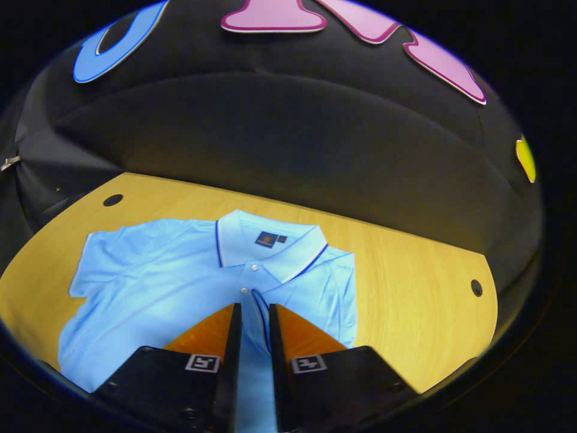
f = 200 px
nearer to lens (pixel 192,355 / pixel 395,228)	pixel 192,355
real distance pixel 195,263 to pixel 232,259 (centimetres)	5.2
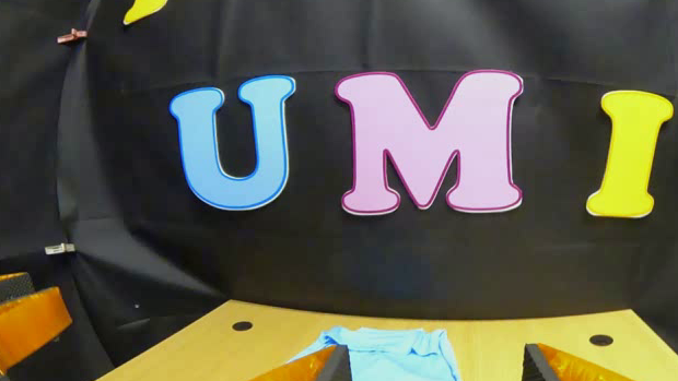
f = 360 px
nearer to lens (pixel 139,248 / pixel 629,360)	pixel 629,360
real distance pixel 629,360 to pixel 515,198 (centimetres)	24.6
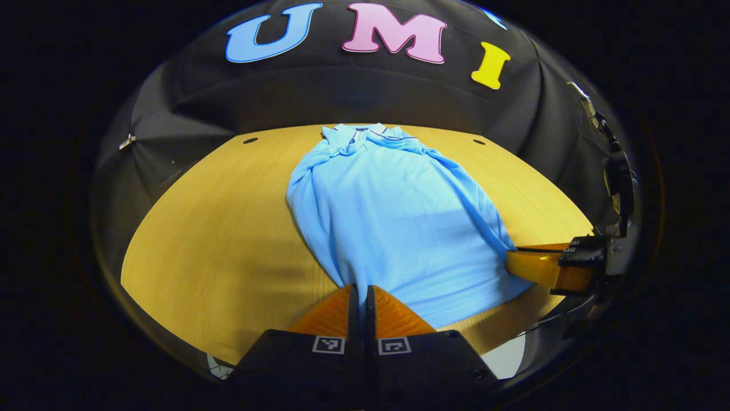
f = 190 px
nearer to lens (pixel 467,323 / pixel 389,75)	pixel 467,323
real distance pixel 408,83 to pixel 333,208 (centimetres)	57.0
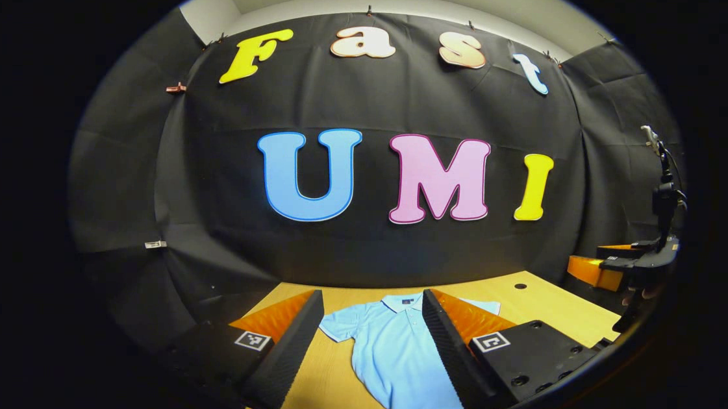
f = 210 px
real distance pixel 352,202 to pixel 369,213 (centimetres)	6.4
